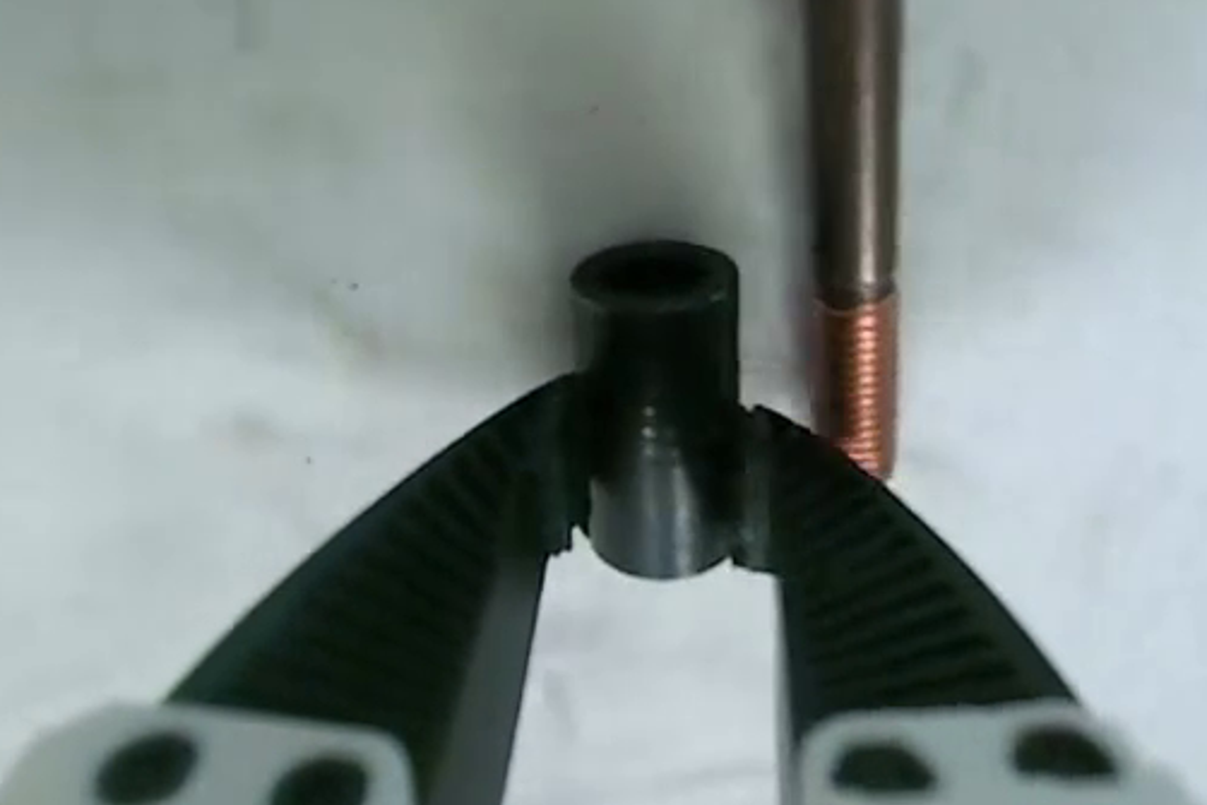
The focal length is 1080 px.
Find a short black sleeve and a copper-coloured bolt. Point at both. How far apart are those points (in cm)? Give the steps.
Short black sleeve: at (657, 325), depth ≈ 12.4 cm
Copper-coloured bolt: at (854, 128), depth ≈ 13.3 cm
Difference across the image ≈ 3.4 cm
Depth difference = 13.3 - 12.4 = 0.9 cm
Straight-line distance = √(difference across the image² + depth difference²) = √(3.4² + 0.9²) = 3.5 cm
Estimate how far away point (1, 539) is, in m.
0.15
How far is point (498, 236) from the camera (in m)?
0.14
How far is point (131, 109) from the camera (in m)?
0.13
